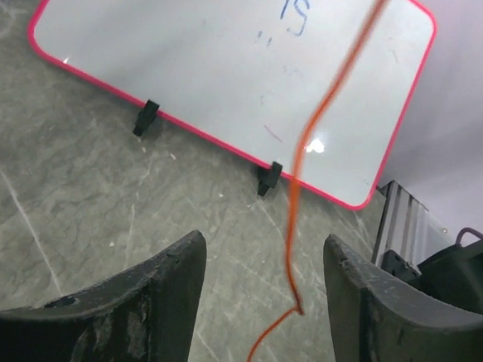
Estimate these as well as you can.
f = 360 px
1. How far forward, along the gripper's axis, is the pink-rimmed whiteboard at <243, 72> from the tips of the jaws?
29.0 cm.
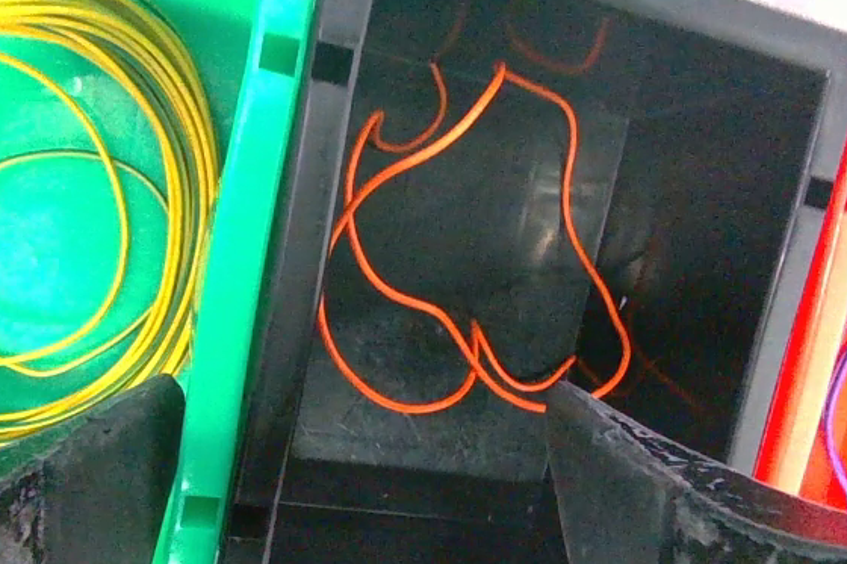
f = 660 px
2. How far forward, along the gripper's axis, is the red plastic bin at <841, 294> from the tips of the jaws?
1.3 cm.
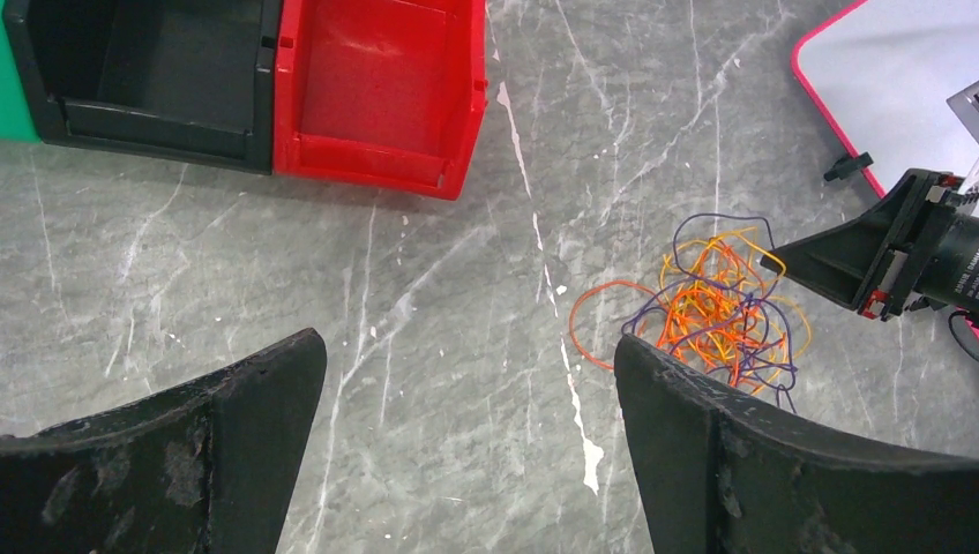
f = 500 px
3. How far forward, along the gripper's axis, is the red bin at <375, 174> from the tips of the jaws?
17.6 cm.
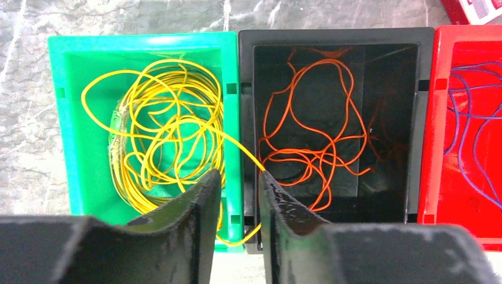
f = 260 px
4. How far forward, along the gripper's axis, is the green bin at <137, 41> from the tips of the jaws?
6.8 cm.
